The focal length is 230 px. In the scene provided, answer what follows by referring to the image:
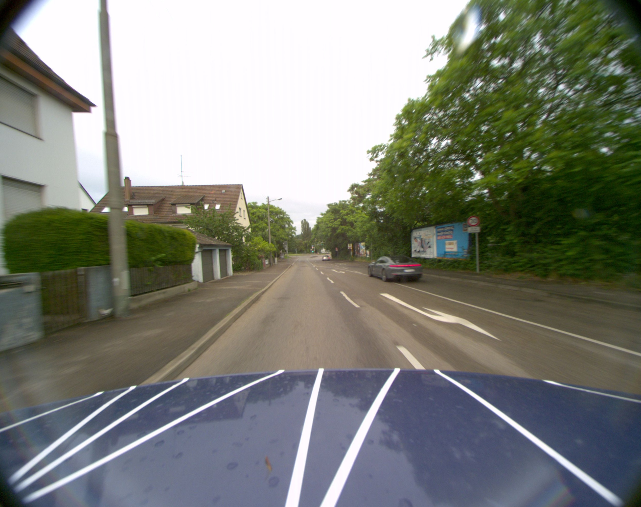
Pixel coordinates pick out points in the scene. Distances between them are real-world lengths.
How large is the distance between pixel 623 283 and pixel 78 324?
14687 millimetres

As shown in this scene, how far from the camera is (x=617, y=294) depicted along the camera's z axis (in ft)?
22.3

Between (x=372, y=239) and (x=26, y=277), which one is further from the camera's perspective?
(x=372, y=239)

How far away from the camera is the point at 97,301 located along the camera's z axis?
512 cm

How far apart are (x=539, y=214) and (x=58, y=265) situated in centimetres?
1453

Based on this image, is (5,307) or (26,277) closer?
(5,307)

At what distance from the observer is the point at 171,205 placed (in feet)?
94.7

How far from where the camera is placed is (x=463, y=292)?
9170 mm

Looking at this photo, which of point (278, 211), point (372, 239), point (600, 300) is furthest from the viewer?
point (278, 211)

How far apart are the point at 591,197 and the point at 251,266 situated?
22425mm

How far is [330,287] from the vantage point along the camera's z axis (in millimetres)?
11552

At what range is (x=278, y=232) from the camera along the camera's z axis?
51394 mm

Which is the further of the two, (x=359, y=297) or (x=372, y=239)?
(x=372, y=239)

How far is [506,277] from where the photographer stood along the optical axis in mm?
10512

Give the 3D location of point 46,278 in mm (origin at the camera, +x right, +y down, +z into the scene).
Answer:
(-5980, 486, 4888)

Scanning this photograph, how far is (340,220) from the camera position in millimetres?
42075

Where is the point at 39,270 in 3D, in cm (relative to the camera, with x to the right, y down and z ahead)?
(-609, 32, 486)

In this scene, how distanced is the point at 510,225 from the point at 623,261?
4321 millimetres

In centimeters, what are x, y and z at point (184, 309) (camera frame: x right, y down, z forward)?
(-409, 159, 672)

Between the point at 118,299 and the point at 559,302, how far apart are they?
1232cm

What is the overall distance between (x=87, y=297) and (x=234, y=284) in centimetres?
825

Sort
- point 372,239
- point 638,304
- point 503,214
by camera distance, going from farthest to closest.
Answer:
point 372,239, point 503,214, point 638,304

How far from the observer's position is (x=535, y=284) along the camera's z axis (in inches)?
351
